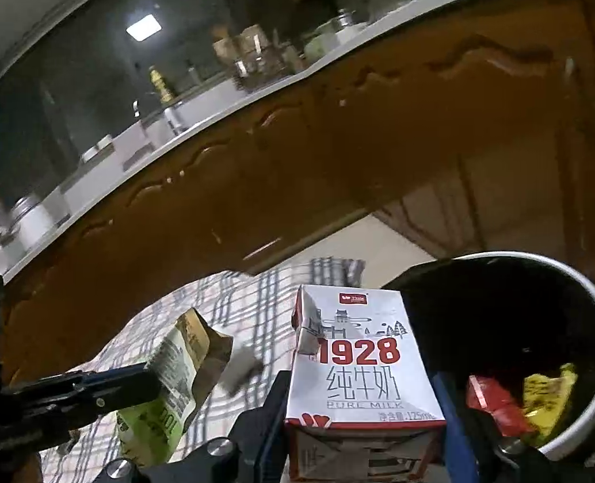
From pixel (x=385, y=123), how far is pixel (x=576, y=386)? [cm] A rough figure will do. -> 88 centimetres
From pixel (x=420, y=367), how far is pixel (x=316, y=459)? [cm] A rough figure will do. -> 5 centimetres
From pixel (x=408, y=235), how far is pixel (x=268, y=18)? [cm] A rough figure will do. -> 165 centimetres
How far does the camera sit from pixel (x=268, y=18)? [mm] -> 1923 millimetres
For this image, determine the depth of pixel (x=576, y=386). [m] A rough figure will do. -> 0.20 metres
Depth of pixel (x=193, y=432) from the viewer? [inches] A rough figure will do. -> 12 inches
